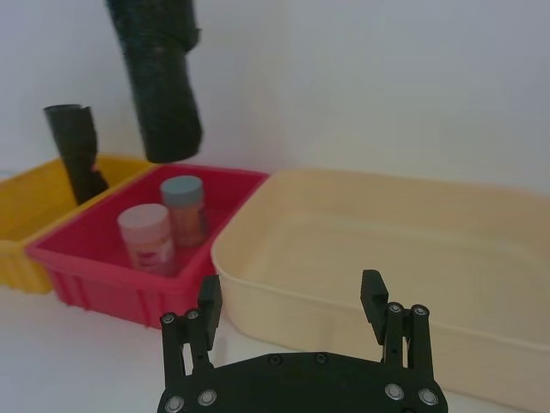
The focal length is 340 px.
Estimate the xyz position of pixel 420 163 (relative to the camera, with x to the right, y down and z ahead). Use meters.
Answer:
(0.186, -0.055, 0.432)

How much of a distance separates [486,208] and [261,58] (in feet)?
1.12

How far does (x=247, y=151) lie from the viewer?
49.4cm

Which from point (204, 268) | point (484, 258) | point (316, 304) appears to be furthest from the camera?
point (484, 258)

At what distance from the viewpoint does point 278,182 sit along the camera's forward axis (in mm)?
459

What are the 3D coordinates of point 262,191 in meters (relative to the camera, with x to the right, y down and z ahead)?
(-0.016, -0.018, 0.424)

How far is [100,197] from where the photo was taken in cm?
41.9

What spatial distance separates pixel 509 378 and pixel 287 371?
21.6 cm

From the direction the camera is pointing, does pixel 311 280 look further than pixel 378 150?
No

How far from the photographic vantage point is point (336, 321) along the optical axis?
258 mm

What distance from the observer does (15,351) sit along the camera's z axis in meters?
0.31

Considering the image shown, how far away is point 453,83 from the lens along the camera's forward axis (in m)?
0.38

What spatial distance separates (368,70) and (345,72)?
0.089 ft

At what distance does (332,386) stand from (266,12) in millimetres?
417

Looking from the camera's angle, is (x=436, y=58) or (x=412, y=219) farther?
(x=412, y=219)

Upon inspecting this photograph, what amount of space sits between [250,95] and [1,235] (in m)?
0.40

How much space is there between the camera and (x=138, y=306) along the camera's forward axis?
0.31 meters

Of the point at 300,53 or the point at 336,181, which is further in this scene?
the point at 336,181

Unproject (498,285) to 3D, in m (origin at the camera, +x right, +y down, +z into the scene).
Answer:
(0.248, 0.088, 0.373)

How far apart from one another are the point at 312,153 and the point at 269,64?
0.13 metres

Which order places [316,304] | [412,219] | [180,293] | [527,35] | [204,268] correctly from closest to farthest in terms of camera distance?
[316,304] < [180,293] < [204,268] < [527,35] < [412,219]

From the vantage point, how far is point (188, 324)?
0.465ft

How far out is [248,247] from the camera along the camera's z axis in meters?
0.40
